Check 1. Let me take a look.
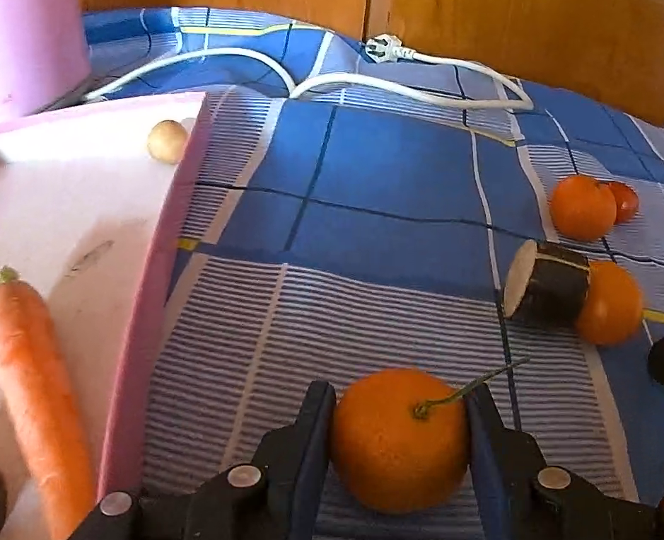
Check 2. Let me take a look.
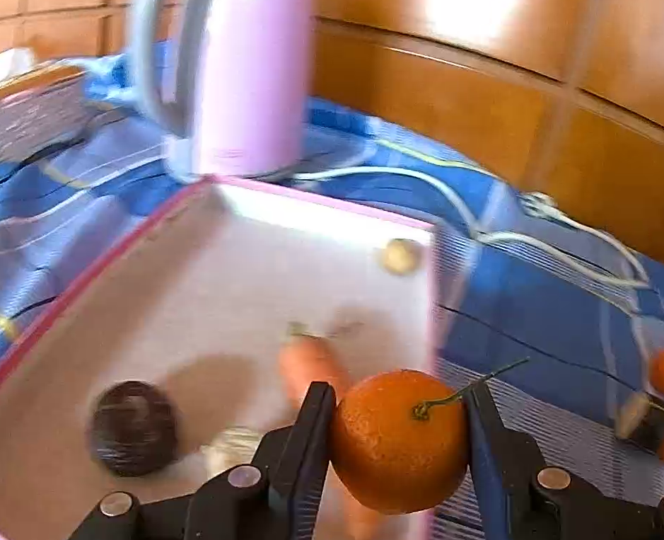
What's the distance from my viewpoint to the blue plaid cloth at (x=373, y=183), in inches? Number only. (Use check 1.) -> 9.2
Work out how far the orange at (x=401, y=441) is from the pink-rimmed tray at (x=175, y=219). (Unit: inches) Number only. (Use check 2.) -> 10.0
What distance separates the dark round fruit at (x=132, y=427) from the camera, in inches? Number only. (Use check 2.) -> 6.0
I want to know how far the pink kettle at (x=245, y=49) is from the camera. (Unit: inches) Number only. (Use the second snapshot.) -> 12.9
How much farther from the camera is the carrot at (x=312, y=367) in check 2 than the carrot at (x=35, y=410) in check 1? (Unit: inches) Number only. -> 3.5
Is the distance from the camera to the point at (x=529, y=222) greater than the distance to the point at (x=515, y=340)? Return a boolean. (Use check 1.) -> true
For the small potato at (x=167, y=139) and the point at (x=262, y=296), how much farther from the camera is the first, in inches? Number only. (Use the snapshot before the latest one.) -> 1.9
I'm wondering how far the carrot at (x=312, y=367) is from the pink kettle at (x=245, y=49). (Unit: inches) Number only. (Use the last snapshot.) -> 10.8
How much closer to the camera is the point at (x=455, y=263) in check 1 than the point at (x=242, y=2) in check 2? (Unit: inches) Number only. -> 4.3
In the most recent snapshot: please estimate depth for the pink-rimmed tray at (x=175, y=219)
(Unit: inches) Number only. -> 11.9
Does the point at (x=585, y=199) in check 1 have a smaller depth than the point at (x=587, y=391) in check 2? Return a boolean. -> true
